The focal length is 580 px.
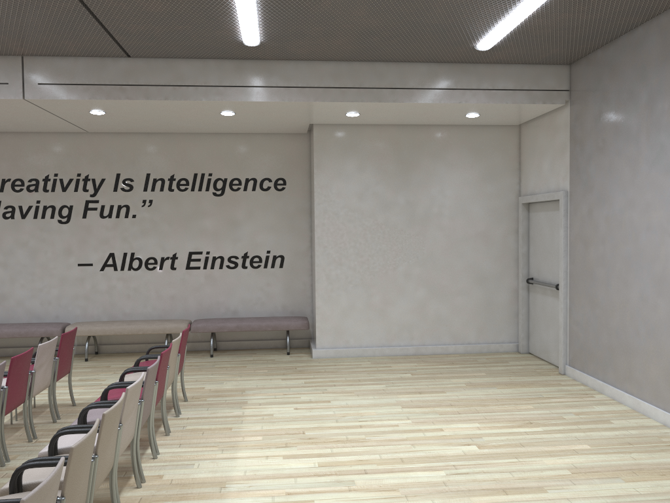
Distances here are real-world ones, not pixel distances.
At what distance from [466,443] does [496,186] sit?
480 centimetres

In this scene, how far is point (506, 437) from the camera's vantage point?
5.38m

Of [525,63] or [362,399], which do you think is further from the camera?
[525,63]

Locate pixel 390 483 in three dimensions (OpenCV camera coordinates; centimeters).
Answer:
(43, 177, 443)

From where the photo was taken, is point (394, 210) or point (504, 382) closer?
point (504, 382)

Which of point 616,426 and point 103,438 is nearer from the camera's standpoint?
point 103,438

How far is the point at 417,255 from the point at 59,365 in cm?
514

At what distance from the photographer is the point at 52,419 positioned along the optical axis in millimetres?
5920

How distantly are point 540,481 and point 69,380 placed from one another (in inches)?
196

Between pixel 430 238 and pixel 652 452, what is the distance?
14.9ft

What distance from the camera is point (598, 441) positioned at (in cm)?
524

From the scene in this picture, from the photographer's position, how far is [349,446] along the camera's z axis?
5195mm

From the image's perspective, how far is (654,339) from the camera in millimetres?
5817

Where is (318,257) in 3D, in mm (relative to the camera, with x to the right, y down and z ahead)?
(-251, 85, 8730)

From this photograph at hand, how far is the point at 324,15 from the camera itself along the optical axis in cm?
560

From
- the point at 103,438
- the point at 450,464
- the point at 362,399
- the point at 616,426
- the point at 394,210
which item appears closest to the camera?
the point at 103,438

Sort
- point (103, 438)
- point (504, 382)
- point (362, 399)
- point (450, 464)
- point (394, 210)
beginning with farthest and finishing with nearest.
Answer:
point (394, 210) > point (504, 382) > point (362, 399) > point (450, 464) > point (103, 438)

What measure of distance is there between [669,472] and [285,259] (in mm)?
6255

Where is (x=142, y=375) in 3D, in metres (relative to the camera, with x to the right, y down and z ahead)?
(-1.41, 0.90, 4.25)

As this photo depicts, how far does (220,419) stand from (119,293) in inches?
164

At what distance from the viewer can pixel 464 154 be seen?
8.89 m

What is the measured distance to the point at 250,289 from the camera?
9.50 metres

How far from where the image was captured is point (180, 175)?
933cm
